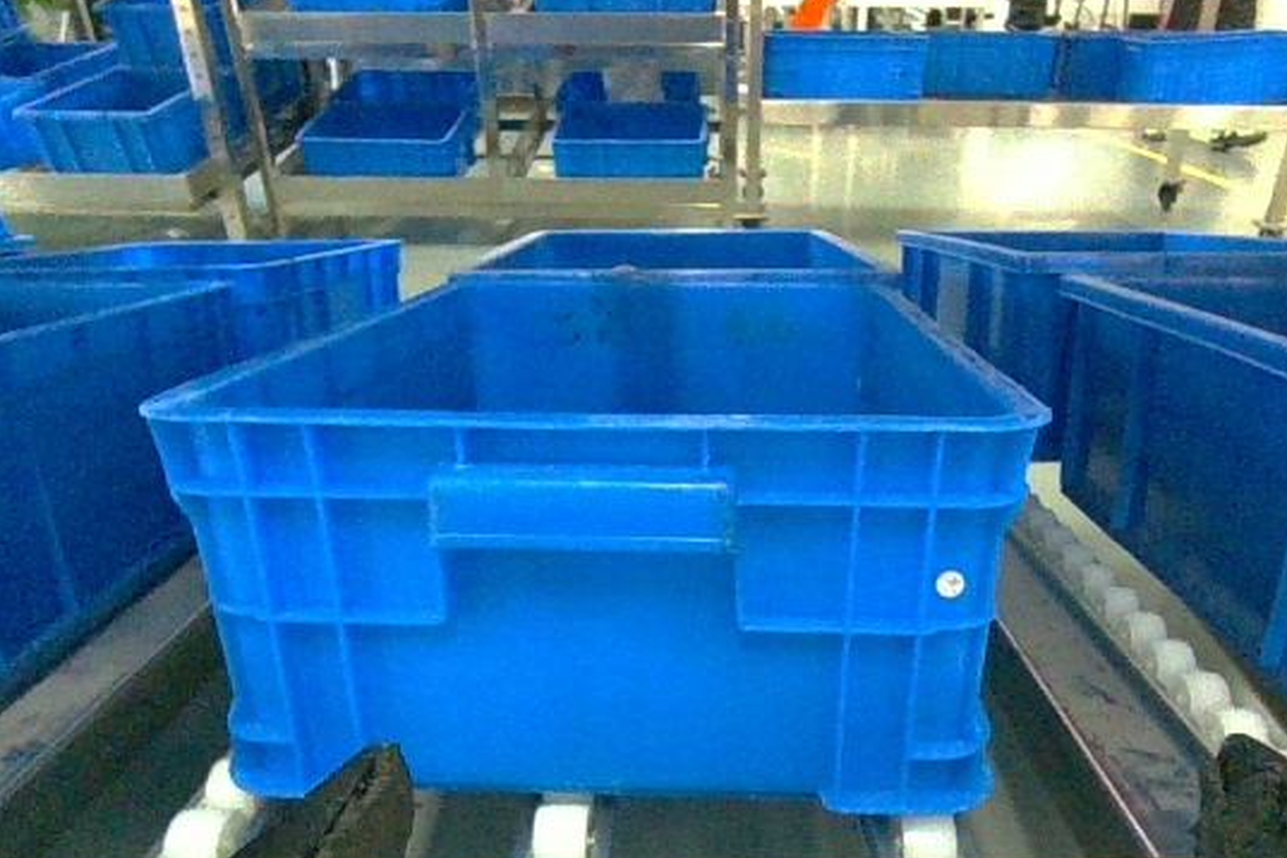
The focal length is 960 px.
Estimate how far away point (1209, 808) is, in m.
0.096
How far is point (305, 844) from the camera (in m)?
0.081
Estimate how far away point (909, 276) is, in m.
1.071
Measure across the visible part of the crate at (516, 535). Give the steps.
Real size: about 29.6 cm
Edges: (194, 526), (999, 549)
Size in pixels = sqrt((999 - 194)^2 + (549 - 526)^2) = 805 px
